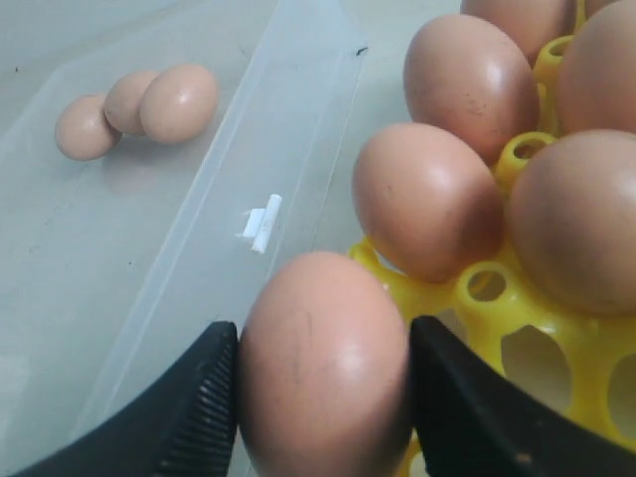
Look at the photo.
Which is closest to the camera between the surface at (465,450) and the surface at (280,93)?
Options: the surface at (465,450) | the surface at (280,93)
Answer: the surface at (465,450)
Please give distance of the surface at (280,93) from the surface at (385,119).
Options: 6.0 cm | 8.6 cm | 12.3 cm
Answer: 6.0 cm
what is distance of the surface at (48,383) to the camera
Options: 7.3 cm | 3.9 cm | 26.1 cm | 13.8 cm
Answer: 26.1 cm
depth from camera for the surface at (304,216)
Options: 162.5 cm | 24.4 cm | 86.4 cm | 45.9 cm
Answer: 24.4 cm
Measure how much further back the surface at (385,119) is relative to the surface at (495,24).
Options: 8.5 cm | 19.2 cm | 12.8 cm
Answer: 8.5 cm
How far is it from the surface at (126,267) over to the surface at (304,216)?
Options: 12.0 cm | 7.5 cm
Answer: 12.0 cm
